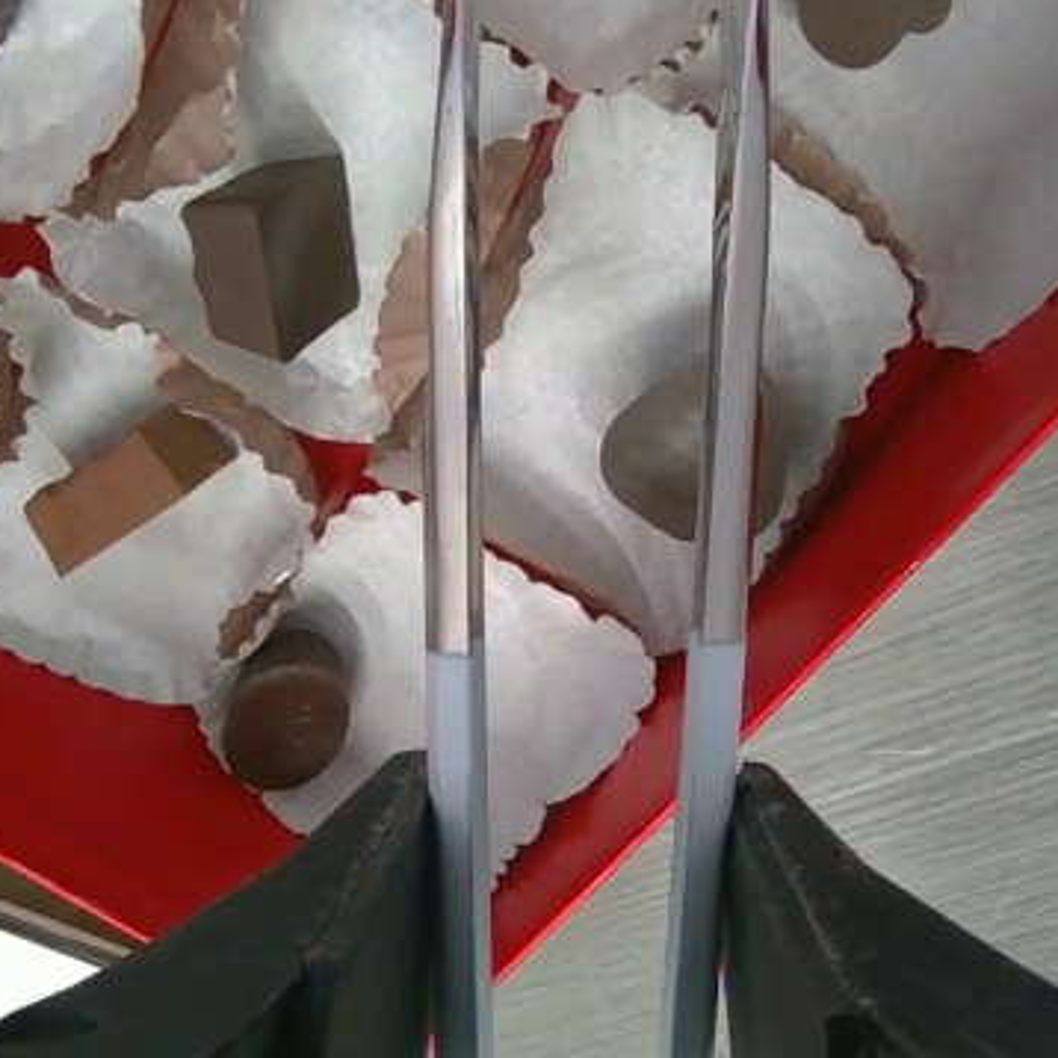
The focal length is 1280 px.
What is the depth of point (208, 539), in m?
0.260
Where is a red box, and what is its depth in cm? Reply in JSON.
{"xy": [72, 778], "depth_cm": 24.8}
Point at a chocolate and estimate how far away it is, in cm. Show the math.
Position in the image: (273, 237)
Edges: (260, 168), (292, 357)
Apparent size = √((292 − 260)² + (357 − 168)²) = 192 px
Real size ≈ 3.0 cm
Distance = focal length × real size ÷ apparent size = 1280 × 3.0 ÷ 192 = 20.0 cm
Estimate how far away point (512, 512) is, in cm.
23.1
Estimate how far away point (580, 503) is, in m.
0.232
